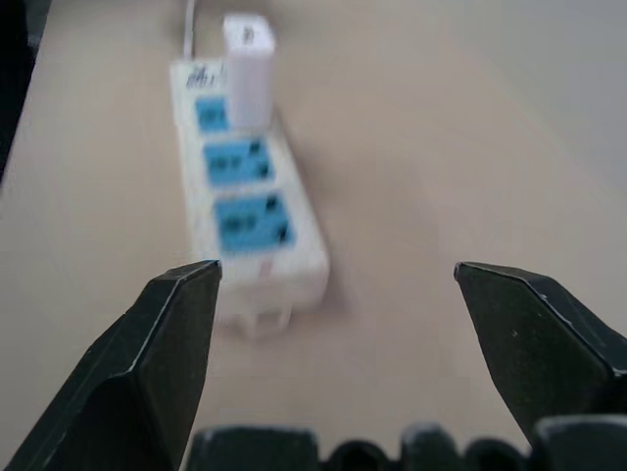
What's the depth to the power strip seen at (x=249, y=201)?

around 7.5 inches

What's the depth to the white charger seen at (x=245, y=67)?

around 7.8 inches

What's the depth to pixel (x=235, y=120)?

around 8.7 inches

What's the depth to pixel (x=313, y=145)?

around 10.7 inches

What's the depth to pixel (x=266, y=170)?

around 8.1 inches

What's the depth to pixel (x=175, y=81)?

around 9.5 inches

